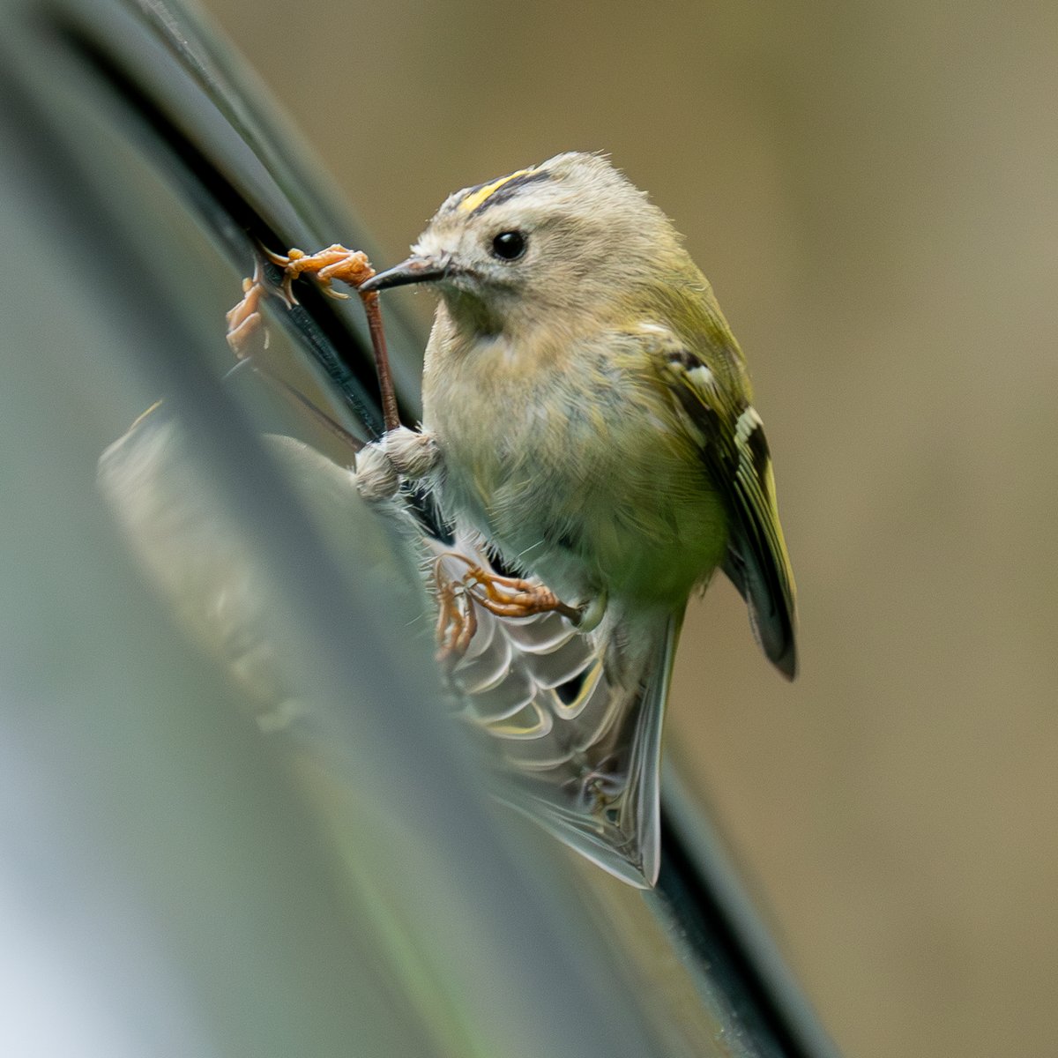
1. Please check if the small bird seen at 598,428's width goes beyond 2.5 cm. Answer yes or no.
yes
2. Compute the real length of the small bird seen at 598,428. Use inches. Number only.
3.2
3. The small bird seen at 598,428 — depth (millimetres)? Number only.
230
